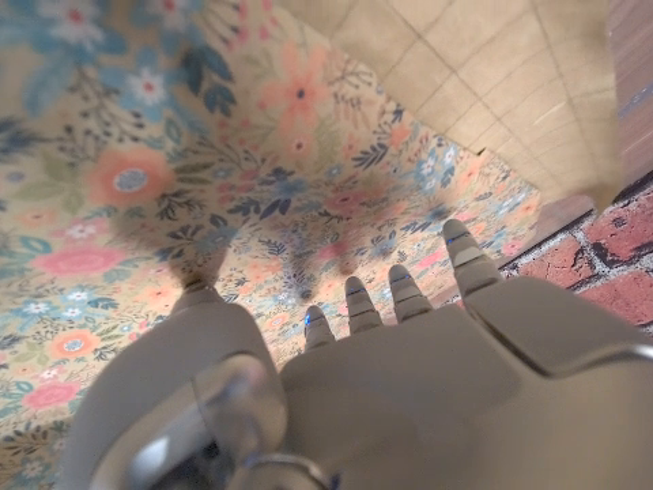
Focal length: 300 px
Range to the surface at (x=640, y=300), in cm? 38.2 cm
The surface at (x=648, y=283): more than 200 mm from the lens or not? yes
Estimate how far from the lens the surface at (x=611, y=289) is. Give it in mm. 402 mm
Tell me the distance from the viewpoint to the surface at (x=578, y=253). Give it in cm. 42.6 cm
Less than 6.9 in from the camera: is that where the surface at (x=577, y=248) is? no
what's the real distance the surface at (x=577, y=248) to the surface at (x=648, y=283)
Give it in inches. 3.0 in
